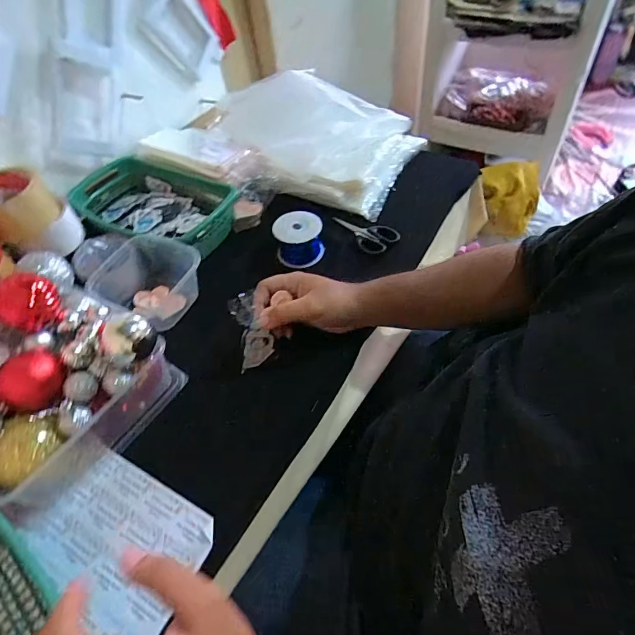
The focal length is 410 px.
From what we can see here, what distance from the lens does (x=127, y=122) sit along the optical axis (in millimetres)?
665

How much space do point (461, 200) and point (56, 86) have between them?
2.074 feet

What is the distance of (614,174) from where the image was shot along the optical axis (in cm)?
161.4

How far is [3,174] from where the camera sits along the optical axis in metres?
0.53

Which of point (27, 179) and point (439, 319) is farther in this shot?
point (27, 179)

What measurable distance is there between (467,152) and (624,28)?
1.27 m

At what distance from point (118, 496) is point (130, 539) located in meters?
0.04

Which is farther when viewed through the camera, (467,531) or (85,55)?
(85,55)

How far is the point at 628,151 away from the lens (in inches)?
66.42

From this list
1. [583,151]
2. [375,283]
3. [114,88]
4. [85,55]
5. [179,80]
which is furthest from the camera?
[583,151]

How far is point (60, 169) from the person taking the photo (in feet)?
2.06

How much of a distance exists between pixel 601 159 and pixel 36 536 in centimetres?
212.4

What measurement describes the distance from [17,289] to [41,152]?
0.32 metres

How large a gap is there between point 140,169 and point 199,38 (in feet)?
0.90

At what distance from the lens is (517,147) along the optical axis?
58.92 inches

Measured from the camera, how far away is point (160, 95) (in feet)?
2.36

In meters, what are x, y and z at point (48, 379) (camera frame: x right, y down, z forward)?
(-0.254, 0.059, 0.388)

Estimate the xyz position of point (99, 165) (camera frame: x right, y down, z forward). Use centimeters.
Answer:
(-34.9, -24.3, 65.8)

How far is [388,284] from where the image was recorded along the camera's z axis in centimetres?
47.1

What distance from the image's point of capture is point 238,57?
87.2 centimetres

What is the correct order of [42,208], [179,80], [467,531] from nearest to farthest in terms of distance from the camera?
[467,531] → [42,208] → [179,80]

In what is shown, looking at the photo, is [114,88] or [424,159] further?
[424,159]

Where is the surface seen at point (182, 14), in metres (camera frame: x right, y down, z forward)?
(-0.228, -0.512, 0.696)
